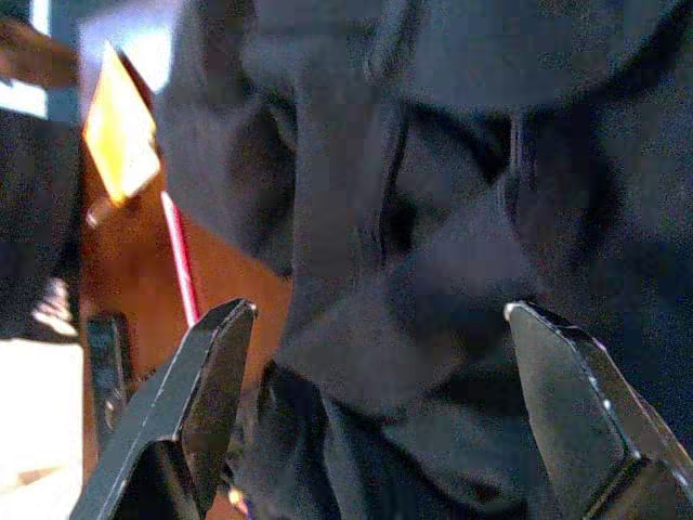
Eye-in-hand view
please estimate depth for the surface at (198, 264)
0.362 m

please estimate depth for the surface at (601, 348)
0.081 m

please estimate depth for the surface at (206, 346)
0.081 m

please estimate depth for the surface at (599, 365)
0.077 m

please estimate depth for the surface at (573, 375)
0.079 m

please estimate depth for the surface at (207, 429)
0.075 m

